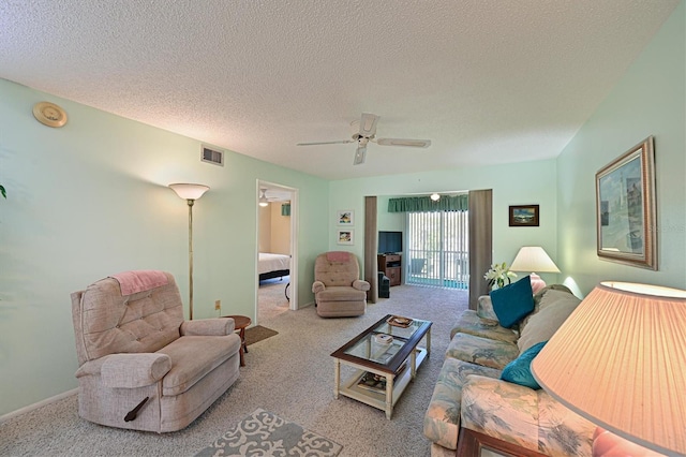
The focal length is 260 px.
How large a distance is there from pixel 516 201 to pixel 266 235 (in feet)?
22.7

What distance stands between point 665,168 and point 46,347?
4238 mm

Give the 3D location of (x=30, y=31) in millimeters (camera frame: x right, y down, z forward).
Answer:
(-1709, -1076, 1423)

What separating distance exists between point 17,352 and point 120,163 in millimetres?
1674

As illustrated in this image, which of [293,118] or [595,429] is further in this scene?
[293,118]

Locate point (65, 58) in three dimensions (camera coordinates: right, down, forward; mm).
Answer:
(-1760, -1079, 1652)

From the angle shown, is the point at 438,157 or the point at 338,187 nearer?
the point at 438,157

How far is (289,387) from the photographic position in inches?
91.1

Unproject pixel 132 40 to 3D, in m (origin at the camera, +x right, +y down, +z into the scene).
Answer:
(-1.20, -1.07, 1.48)

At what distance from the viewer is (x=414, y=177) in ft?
15.7

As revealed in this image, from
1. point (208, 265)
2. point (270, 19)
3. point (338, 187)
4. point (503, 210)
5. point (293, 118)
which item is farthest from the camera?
point (338, 187)

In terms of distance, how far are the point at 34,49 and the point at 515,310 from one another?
13.5 ft

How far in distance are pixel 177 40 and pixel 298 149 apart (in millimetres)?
1957

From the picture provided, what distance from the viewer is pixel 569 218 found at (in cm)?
299

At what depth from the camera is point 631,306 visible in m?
0.65

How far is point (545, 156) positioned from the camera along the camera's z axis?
3646 mm

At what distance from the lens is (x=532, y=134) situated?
2852 mm

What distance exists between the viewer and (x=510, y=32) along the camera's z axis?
1.39 meters

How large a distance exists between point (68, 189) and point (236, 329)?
1.90 m

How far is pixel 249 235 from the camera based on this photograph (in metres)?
3.79

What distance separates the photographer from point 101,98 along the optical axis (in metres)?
2.15

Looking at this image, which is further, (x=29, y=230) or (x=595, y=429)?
(x=29, y=230)

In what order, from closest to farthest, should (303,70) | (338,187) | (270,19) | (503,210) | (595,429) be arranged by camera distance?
(595,429), (270,19), (303,70), (503,210), (338,187)
